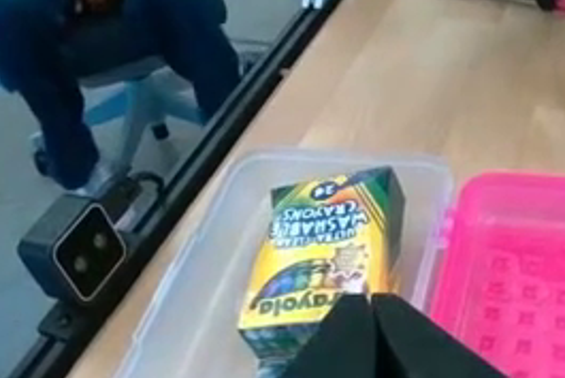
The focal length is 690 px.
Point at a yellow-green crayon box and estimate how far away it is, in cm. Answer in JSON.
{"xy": [333, 242], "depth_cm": 34.3}
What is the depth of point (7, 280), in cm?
158.6
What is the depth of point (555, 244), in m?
0.37
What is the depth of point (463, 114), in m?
0.47
